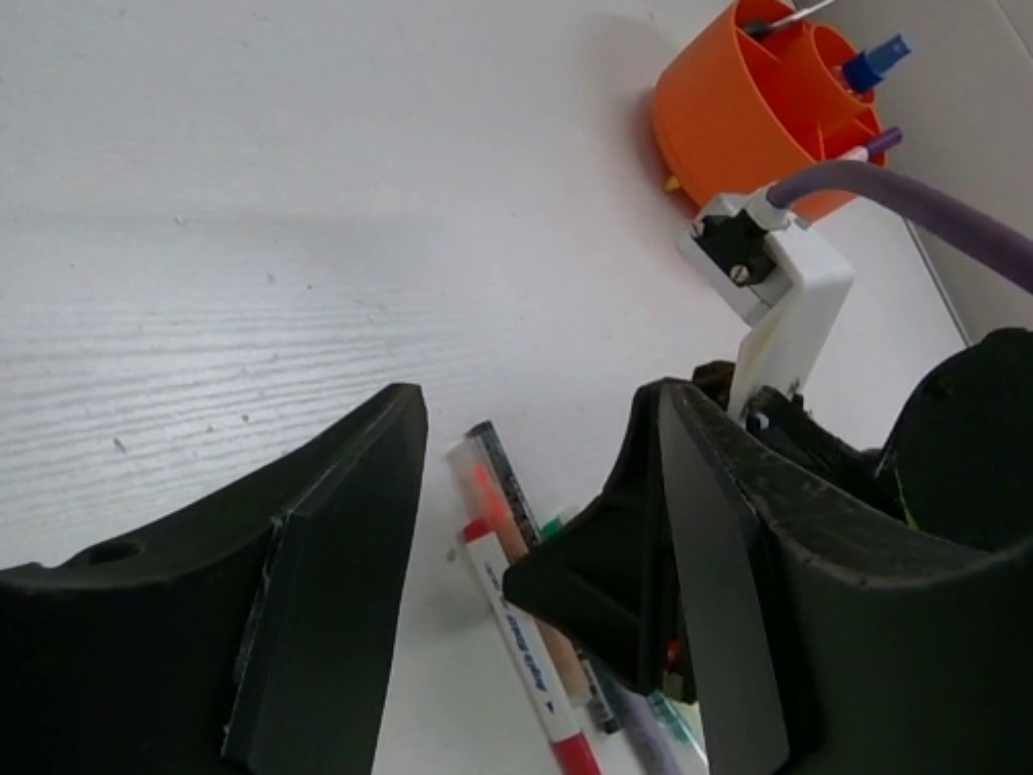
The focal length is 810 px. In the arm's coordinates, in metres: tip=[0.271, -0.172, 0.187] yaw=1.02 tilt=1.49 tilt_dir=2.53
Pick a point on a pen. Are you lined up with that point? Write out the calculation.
Pen: at (572, 751)
Going straight down, the gripper lands at: (242, 599)
Error right in the image: about 0.138 m
Error up in the image: about -0.041 m
Image right, in the arm's axes = (cos(yaw), sin(yaw)) = (cos(1.02), sin(1.02)) = (0.523, 0.852)
Image up, in the arm's axes = (-sin(yaw), cos(yaw)) = (-0.852, 0.523)
Move = error right * image right + error up * image up = 0.138 * (0.523, 0.852) + (-0.041) * (-0.852, 0.523) = (0.107, 0.096) m
Goal = tip + move = (0.271, -0.172) + (0.107, 0.096) = (0.378, -0.076) m
Distance to move = sqrt(0.107^2 + 0.096^2) = 0.144 m
Lined up (within 0.02 m)? 0.144 >= 0.02, so no
